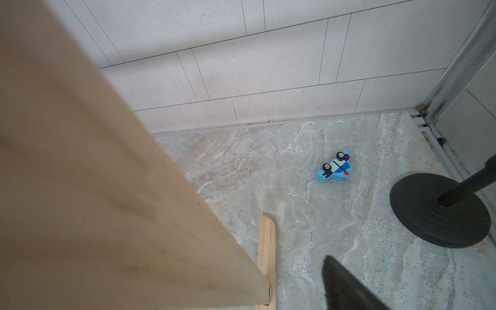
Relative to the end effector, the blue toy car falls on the right.
